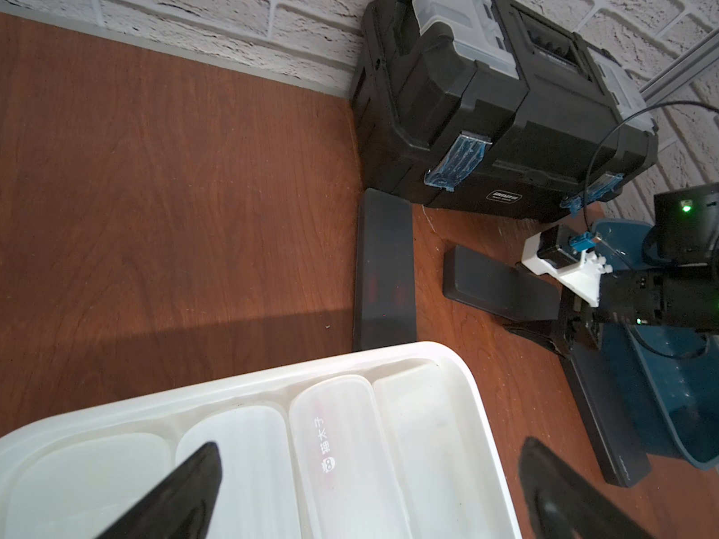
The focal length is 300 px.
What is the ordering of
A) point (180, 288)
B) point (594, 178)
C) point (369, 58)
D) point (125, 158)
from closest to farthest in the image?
point (180, 288) < point (125, 158) < point (369, 58) < point (594, 178)

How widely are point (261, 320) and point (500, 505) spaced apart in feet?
0.896

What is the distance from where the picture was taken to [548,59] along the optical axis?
0.354 meters

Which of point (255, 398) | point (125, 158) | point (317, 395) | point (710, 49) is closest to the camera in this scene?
point (255, 398)

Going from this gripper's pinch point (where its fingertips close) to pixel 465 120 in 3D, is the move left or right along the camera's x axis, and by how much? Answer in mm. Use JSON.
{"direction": "right", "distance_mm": 101}

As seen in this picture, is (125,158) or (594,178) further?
(594,178)

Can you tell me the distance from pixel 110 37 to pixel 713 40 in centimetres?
92.9

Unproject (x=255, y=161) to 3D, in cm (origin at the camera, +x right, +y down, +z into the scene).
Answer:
(-12.4, -12.0, 37.2)

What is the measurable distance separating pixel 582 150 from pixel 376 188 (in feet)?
0.843

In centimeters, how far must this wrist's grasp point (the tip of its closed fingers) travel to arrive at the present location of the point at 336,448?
17.1

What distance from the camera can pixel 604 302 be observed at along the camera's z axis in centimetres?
30.9

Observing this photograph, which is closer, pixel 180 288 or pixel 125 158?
pixel 180 288

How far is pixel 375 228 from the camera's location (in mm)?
371

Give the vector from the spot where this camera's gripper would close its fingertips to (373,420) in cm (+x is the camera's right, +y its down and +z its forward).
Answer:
(0.8, 7.1, 16.7)

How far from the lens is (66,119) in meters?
0.313

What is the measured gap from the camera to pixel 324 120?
0.435m

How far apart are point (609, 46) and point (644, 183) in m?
0.279

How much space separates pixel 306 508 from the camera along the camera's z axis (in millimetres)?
224

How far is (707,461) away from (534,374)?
0.245 meters

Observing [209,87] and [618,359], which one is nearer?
[209,87]

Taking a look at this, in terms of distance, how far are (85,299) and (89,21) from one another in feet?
1.084

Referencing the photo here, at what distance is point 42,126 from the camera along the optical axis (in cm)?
30.3

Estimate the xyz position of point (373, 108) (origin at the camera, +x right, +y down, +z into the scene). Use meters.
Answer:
(0.018, -0.184, 0.376)

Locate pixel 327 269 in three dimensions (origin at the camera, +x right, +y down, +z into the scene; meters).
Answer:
(-0.036, 0.001, 0.355)

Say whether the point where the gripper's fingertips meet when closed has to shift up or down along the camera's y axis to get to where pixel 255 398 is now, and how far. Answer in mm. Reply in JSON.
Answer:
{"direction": "down", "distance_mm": 38}

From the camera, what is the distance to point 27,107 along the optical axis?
30.5 cm

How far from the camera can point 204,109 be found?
37.2 cm
